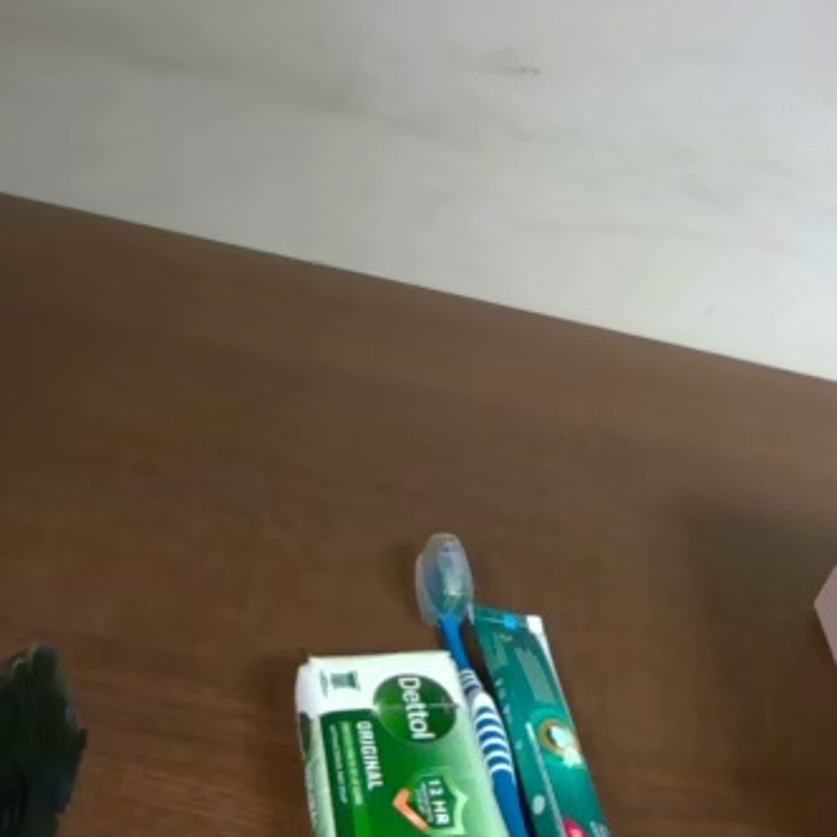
Question: Suppose the left side of the image were blacked out. Would the teal toothpaste tube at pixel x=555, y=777 be hidden?
Answer: no

Question: To slide the teal toothpaste tube away from the centre of the photo, which side of it should you push on, right or left?
Answer: left

